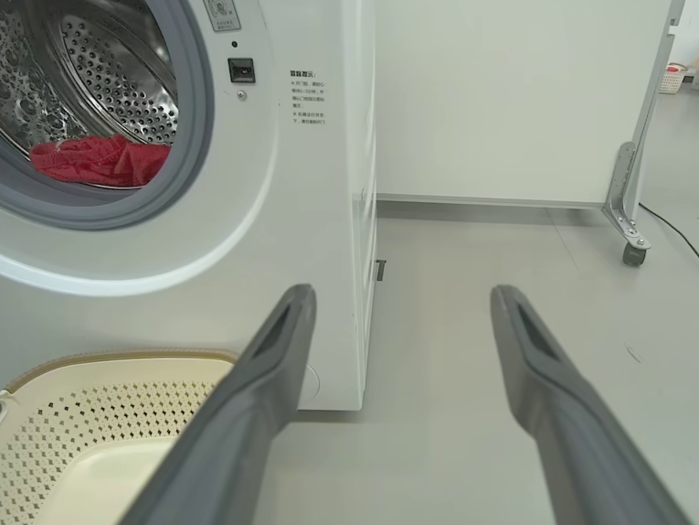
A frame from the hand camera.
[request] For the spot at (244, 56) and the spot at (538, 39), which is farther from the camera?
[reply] The spot at (538, 39).
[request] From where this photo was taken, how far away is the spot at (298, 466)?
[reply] Approx. 559 millimetres.
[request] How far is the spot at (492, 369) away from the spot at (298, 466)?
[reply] Approx. 322 millimetres.
